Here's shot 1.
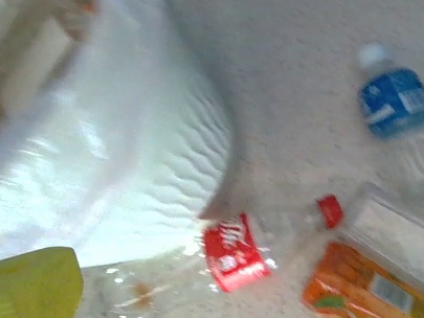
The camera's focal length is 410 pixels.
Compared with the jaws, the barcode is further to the right in the image.
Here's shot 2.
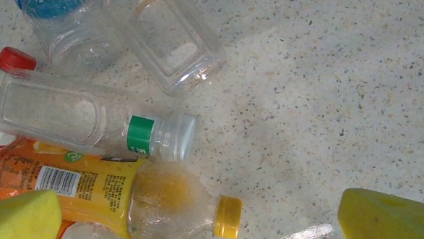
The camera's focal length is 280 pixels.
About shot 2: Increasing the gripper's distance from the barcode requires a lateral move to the right.
